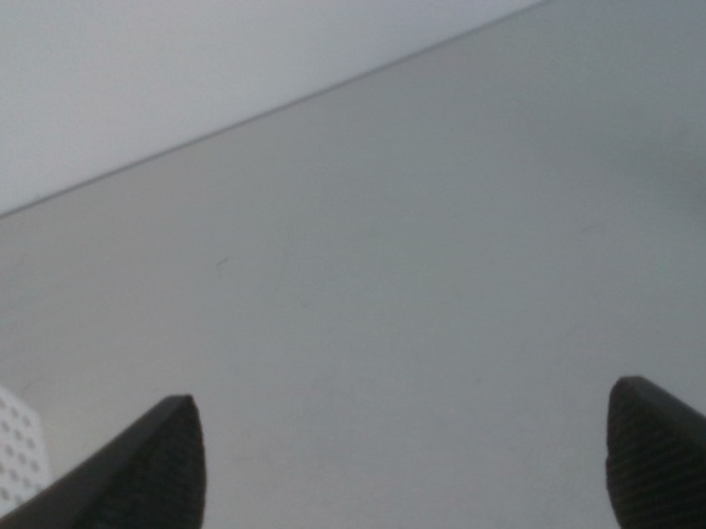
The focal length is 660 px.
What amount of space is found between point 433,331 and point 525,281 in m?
0.07

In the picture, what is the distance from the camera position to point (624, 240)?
0.45m

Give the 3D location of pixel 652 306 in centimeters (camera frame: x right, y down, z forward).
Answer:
(19.7, 2.8, 42.7)

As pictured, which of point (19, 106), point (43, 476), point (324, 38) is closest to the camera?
point (43, 476)

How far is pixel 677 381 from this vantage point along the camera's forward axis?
1.312ft

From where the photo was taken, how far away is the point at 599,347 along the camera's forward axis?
0.42 meters

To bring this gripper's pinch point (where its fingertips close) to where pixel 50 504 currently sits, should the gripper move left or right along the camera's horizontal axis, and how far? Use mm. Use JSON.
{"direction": "left", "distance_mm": 48}

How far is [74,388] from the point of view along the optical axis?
45.8cm

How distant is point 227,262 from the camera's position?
492mm

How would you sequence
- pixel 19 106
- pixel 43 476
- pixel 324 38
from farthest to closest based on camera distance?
pixel 324 38 → pixel 19 106 → pixel 43 476

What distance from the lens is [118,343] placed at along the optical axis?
47.0cm

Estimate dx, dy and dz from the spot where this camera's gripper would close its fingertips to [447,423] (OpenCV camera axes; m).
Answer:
(0.047, 0.069, 0.290)

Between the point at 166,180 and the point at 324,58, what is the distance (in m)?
0.16

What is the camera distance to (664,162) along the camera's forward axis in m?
0.48

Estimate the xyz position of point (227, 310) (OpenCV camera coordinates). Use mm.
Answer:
(-87, 32, 471)

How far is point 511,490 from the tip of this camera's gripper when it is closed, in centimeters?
29.5

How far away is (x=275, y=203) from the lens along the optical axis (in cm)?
51.1

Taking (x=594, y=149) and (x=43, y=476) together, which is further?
(x=594, y=149)

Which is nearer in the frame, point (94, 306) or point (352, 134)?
point (94, 306)

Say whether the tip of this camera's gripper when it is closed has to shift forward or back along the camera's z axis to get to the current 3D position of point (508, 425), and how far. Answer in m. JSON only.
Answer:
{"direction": "forward", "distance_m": 0.284}

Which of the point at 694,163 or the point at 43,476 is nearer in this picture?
the point at 43,476

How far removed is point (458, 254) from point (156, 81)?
0.812 ft

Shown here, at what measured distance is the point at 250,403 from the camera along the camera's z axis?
0.43 metres

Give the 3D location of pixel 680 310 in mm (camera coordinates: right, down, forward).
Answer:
(213, 30, 422)

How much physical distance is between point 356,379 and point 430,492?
0.09 metres

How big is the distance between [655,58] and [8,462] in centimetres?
53.1

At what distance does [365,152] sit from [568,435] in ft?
0.85
